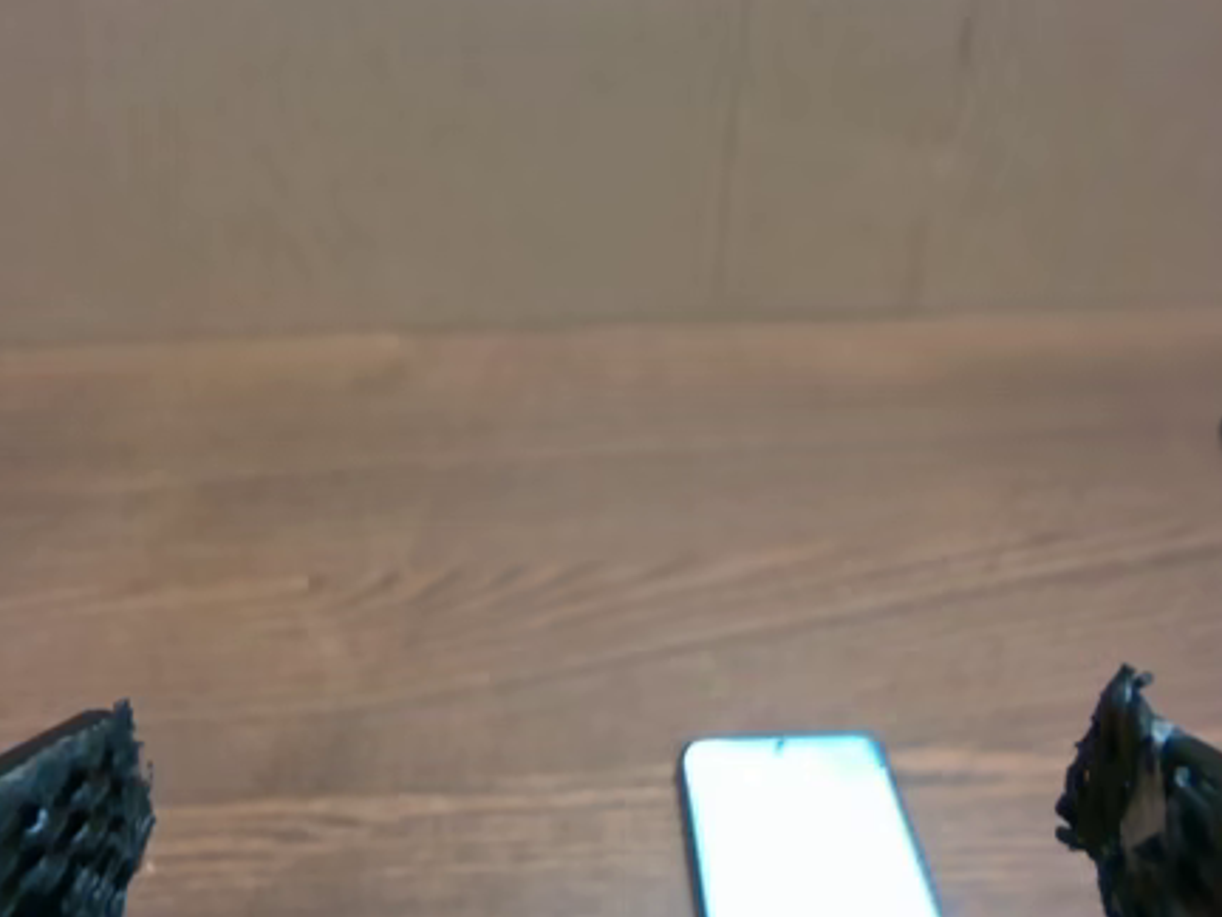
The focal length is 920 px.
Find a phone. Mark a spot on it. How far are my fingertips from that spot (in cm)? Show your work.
Where the fingertips would meet: at (573, 763), depth ≈ 9.5 cm
Phone: at (810, 873), depth ≈ 30.8 cm
Ahead = object depth − fingertip depth = 30.8 − 9.5 = 21.3 cm
Right of the fingertips ≈ 7.8 cm
Down from the fingertips ≈ 11.3 cm
Total distance = √(ahead² + right² + down²) = √(21.3² + 7.8² + 11.3²) = 25.3 cm
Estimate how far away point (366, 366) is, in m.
0.60
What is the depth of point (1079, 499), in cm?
48.6
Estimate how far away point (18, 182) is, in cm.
57.1
